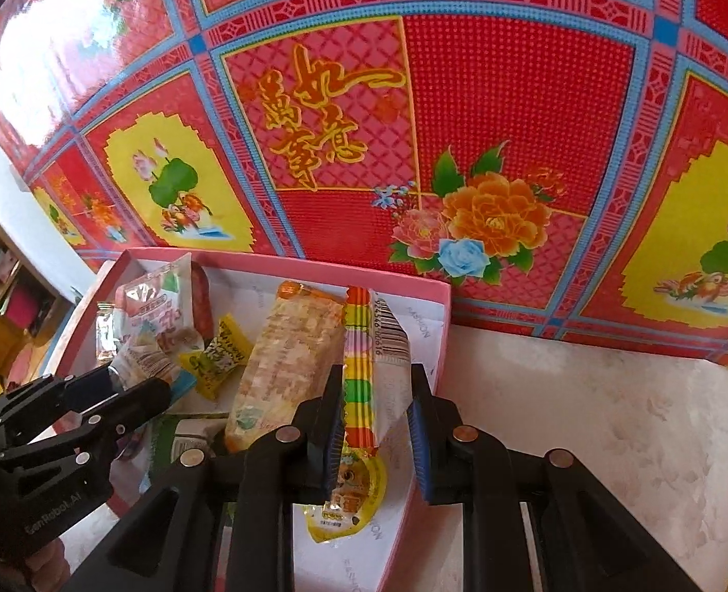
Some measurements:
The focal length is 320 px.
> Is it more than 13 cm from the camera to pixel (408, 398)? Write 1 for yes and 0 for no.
0
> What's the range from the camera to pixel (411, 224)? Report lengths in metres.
Around 0.124 m
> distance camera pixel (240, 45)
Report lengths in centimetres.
Around 7.5 cm
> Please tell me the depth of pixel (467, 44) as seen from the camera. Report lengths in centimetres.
Around 6.0 cm
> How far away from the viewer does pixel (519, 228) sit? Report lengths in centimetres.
Around 10.7 cm
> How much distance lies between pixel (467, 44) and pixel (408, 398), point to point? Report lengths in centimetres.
Around 10.6 cm
